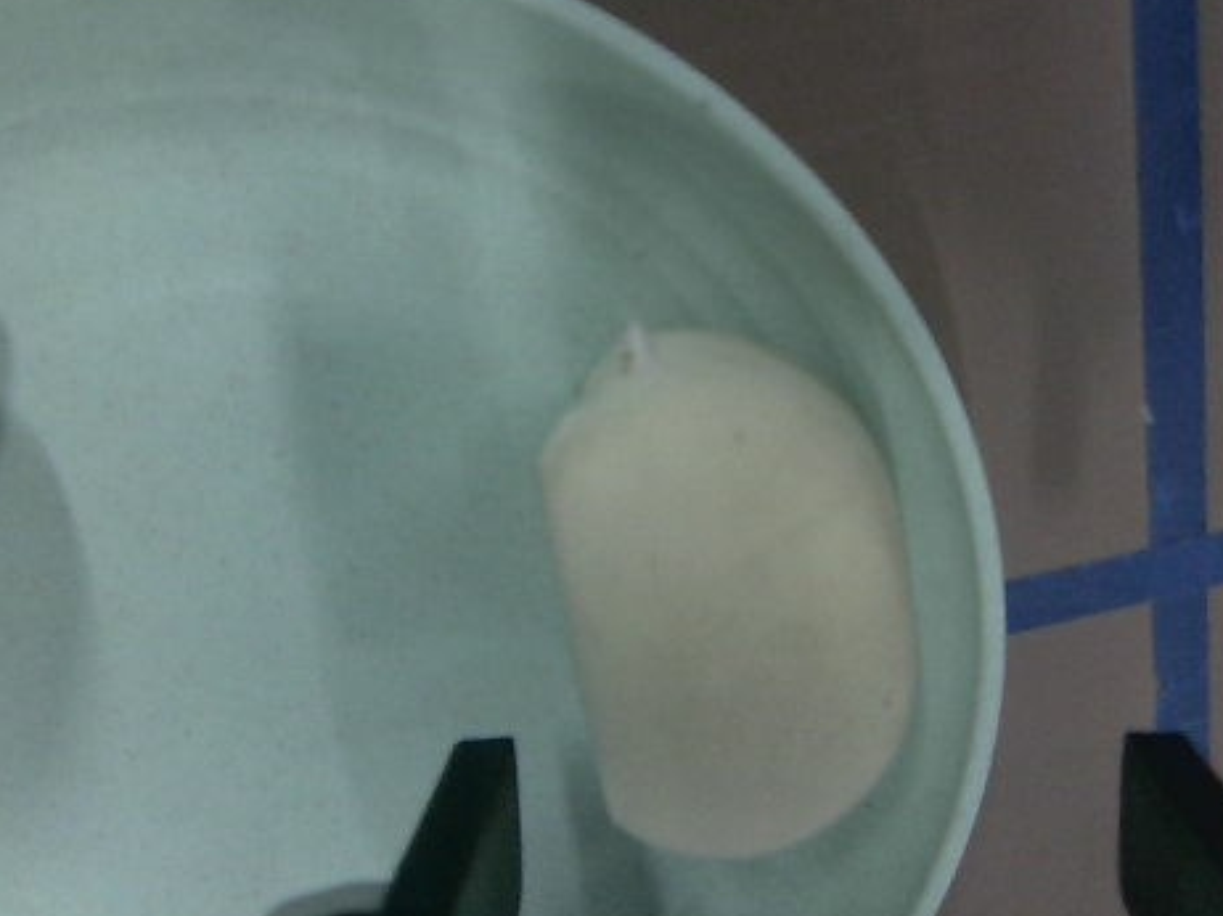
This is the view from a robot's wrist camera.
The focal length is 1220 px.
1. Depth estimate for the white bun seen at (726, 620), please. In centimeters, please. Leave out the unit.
14.6
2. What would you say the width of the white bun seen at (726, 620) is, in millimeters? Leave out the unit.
44
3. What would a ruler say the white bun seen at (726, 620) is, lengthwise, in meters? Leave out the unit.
0.066
